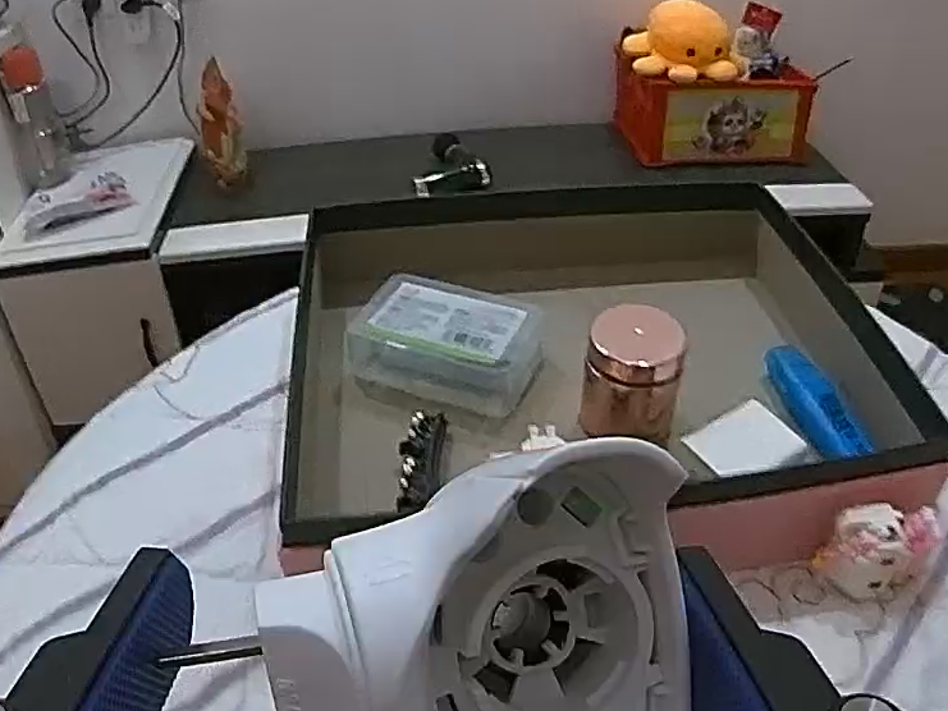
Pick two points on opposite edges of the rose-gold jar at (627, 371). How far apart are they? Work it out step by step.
True size ~ 4.3 cm
Opposite edges: (584, 364), (679, 380)
Size in pixels = sqrt((679 - 584)**2 + (380 - 364)**2) = 96 px
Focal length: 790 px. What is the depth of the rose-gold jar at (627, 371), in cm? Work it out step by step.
Distance = focal length * true size / size in pixels = 790 * 4.3 / 96 = 35.4 cm
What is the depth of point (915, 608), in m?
0.270
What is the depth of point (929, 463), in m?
0.275
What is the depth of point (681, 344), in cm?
33.4
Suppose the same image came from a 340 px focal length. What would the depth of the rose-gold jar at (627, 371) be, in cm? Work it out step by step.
Distance = focal length * true size / size in pixels = 340 * 4.3 / 96 = 15.2 cm
